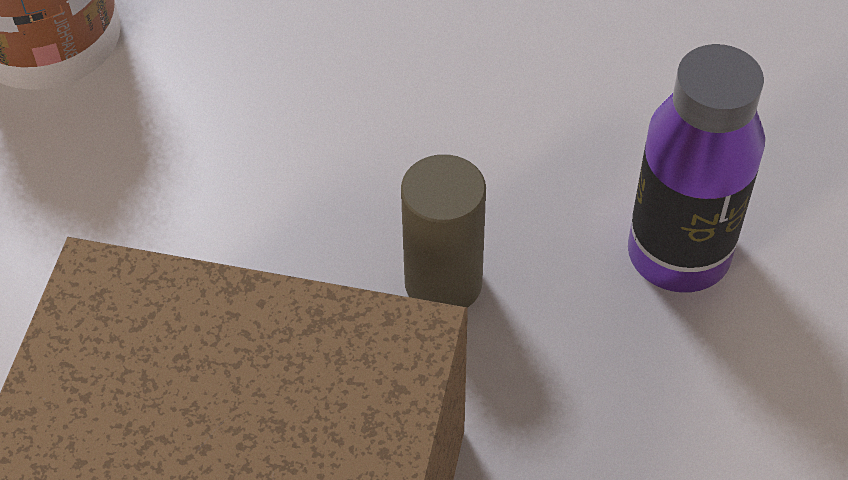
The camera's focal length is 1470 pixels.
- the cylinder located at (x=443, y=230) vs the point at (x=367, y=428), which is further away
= cylinder located at (x=443, y=230)
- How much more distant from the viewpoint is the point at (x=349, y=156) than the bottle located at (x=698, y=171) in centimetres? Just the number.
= 10.4
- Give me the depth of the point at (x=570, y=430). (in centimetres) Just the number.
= 55.4
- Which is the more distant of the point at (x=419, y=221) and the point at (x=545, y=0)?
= point at (x=545, y=0)
